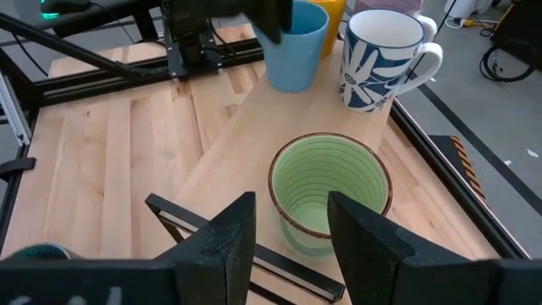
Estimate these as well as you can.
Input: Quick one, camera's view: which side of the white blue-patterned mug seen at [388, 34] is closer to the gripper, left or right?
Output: left
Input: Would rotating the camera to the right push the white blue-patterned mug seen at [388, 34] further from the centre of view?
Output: no
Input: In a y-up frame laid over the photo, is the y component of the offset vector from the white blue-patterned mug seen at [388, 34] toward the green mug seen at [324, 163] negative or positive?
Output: negative
